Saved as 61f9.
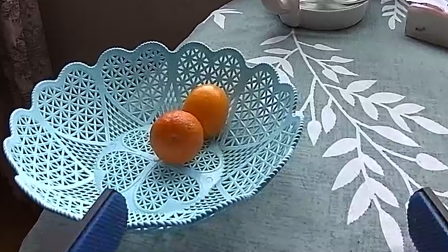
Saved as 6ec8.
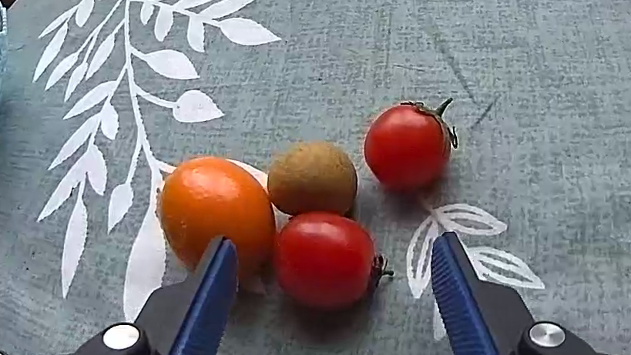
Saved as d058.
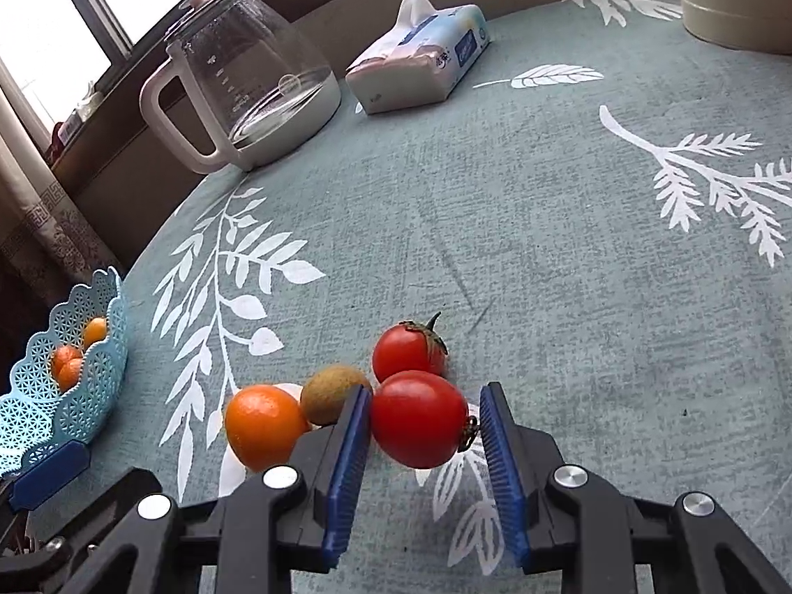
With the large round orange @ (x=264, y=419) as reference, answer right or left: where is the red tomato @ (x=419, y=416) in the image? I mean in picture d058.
Right

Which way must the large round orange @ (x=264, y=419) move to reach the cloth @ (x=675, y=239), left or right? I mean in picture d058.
Right

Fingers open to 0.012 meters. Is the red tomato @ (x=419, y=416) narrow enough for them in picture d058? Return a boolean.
False

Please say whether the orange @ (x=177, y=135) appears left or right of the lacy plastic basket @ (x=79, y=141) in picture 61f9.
Right

